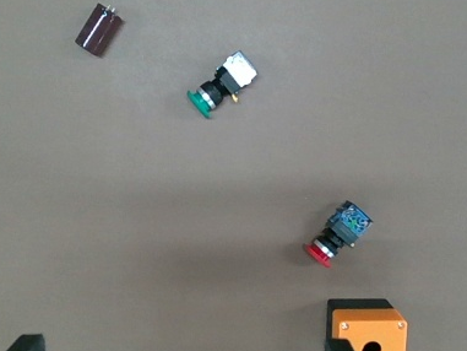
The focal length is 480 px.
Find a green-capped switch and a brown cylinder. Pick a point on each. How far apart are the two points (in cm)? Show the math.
Green-capped switch: at (223, 85), depth ≈ 52.9 cm
Brown cylinder: at (101, 28), depth ≈ 52.3 cm
Gap in the image plane ≈ 14.9 cm
Depth gap = 52.9 − 52.3 = 0.6 cm
Distance = √(gap in the image plane² + depth gap²) = √(14.9² + 0.6²) = 14.9 cm
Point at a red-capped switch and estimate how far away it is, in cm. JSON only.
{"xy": [338, 235], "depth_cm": 55.2}
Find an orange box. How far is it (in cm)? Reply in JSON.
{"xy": [370, 339], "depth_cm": 53.5}
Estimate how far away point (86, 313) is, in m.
0.597
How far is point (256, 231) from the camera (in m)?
0.579
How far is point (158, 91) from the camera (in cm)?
55.3
